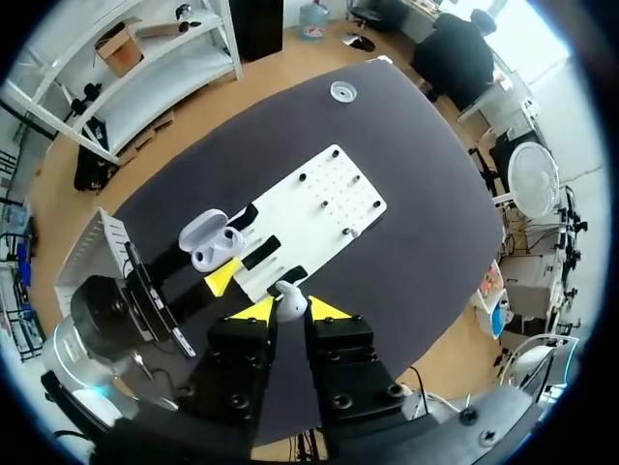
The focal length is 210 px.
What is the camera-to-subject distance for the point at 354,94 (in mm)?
391

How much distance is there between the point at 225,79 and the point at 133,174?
38.56 inches

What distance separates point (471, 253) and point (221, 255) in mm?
548

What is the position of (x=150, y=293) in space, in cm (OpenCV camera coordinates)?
(-14.1, 6.4, 15.2)

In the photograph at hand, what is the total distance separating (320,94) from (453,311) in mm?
596

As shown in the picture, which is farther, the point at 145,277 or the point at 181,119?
the point at 181,119

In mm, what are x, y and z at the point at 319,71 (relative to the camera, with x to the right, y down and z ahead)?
(175, -1223, 1273)

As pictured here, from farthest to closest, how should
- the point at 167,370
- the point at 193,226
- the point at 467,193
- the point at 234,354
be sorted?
the point at 467,193
the point at 167,370
the point at 193,226
the point at 234,354

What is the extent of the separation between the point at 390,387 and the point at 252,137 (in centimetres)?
40.7

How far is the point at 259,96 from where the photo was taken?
120.3 cm

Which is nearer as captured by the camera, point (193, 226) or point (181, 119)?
point (193, 226)

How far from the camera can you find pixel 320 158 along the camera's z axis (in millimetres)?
363

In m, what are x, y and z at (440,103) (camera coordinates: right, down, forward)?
(1.429, -1.227, 1.389)

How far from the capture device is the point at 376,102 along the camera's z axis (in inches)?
15.73

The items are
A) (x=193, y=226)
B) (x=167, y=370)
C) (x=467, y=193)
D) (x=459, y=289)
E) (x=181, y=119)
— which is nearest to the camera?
(x=193, y=226)

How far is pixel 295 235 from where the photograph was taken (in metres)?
0.341

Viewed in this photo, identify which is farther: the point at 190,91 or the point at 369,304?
the point at 190,91

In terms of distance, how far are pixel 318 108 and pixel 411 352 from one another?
569 mm

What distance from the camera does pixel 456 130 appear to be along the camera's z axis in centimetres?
136.4

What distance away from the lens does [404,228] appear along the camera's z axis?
0.365 m

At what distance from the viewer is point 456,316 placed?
353 mm

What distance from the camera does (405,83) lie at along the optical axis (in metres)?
0.423

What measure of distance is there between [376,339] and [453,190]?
386 mm
